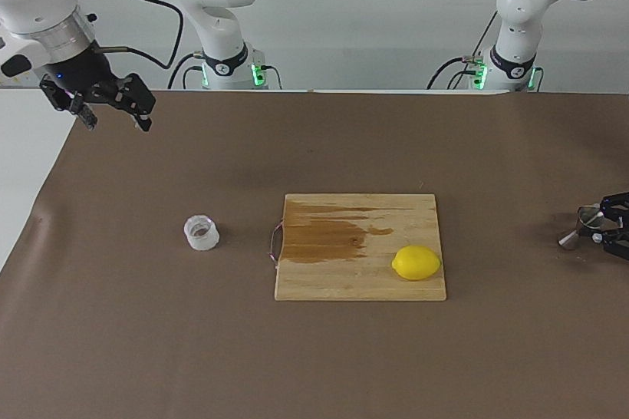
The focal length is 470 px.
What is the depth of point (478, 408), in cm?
80.1
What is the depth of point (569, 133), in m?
1.166
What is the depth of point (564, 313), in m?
0.899
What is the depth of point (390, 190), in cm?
107.0
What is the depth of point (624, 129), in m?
1.181
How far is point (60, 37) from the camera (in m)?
0.567
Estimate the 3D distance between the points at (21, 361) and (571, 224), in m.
1.094
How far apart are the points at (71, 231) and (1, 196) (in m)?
0.206
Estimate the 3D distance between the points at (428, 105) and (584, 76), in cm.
117.0
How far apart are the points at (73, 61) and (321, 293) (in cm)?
55.9
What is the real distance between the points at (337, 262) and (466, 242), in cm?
27.5
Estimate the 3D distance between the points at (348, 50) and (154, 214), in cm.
116.0
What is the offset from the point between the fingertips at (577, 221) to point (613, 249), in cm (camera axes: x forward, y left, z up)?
-4.8, -4.2, -4.6
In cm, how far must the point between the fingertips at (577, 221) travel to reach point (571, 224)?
10.7
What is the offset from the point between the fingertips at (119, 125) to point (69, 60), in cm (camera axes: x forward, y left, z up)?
-14.6, -1.1, 6.7
